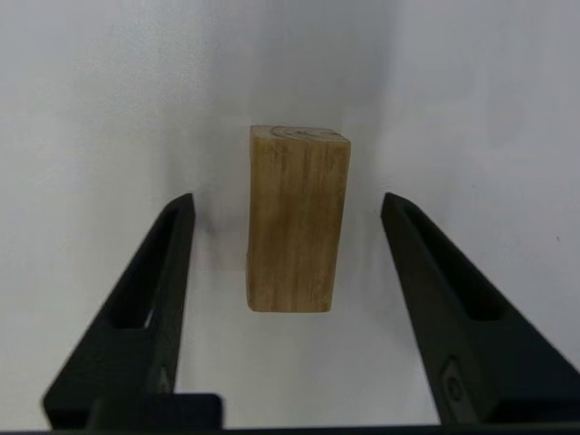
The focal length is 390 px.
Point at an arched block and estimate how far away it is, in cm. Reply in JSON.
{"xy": [298, 218], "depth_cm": 11.8}
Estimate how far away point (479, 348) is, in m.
0.075
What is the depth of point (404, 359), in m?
0.182
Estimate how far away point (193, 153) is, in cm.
13.7
